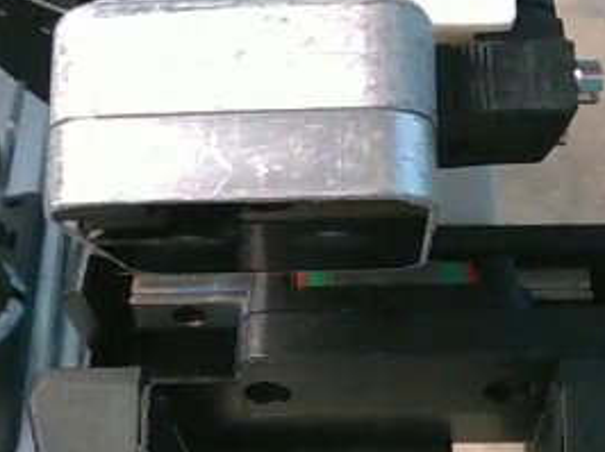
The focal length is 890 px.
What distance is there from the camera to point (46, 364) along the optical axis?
0.483m

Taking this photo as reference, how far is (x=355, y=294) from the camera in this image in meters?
0.147

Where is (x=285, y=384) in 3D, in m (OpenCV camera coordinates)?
(-0.003, 0.027, 0.148)

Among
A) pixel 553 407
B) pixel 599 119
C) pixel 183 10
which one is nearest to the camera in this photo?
pixel 183 10

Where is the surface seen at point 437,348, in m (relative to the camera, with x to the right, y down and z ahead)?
(0.021, 0.019, 0.140)

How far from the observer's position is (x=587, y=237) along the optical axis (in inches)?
5.99

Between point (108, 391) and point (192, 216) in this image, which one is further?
point (108, 391)

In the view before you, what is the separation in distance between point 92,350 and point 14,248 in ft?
1.332

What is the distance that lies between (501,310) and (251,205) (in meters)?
0.066

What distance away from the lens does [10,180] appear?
0.610 m

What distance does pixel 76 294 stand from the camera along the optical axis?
6.13 inches

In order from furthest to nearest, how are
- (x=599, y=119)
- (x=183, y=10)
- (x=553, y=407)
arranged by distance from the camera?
(x=599, y=119), (x=553, y=407), (x=183, y=10)

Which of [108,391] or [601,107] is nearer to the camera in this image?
[108,391]

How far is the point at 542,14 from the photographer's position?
106 millimetres

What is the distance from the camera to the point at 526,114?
0.099 m

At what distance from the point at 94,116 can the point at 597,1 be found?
0.605 m

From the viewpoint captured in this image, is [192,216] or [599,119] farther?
[599,119]

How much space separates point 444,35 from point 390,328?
2.20 inches

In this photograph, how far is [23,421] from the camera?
458 millimetres

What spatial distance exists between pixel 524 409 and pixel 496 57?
0.076 metres

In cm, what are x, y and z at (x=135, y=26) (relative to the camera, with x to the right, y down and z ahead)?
(-1.7, -2.1, 9.4)

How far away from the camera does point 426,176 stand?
0.297 ft
